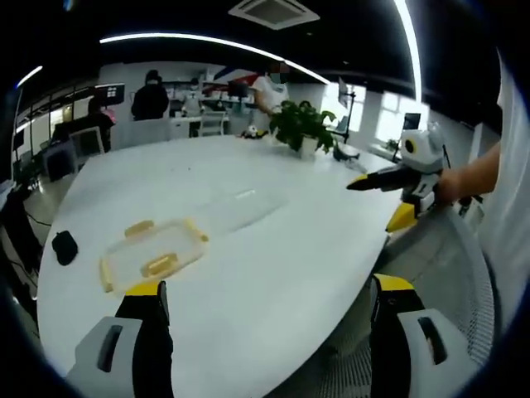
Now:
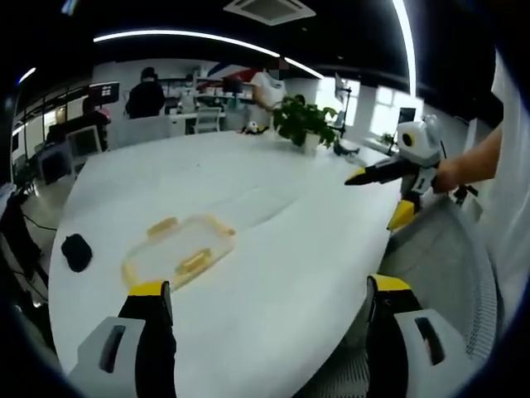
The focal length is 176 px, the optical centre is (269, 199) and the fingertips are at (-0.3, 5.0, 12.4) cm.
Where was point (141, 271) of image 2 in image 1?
[117, 268]
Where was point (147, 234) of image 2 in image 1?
[125, 234]
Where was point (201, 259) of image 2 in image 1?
[166, 263]
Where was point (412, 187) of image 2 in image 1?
[413, 191]
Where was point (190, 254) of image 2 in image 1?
[157, 257]
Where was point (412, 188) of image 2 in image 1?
[413, 192]
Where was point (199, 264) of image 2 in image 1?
[164, 267]
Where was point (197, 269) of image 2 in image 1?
[163, 273]
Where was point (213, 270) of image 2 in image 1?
[181, 274]
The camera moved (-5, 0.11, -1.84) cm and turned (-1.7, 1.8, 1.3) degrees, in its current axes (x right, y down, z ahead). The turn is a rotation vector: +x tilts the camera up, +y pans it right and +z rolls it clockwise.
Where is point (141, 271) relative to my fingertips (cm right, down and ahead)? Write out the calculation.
Match in image 1: (117, 268)
Lens distortion: too large to triangulate
Depth by eye ≈ 19.5 cm
Right of the camera ≈ -19.2 cm
Down from the camera ≈ 10.7 cm
Offset = (right, down, depth) - fingertips = (-19.2, 10.7, 19.5) - (-0.3, 5.0, 12.4) = (-18.9, 5.7, 7.1) cm
Between the fingers? no
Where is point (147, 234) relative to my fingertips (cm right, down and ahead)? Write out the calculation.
Match in image 1: (125, 234)
Lens distortion: too large to triangulate
Depth by eye ≈ 23.7 cm
Right of the camera ≈ -20.2 cm
Down from the camera ≈ 5.8 cm
Offset = (right, down, depth) - fingertips = (-20.2, 5.8, 23.7) - (-0.3, 5.0, 12.4) = (-19.9, 0.8, 11.3) cm
Between the fingers? no
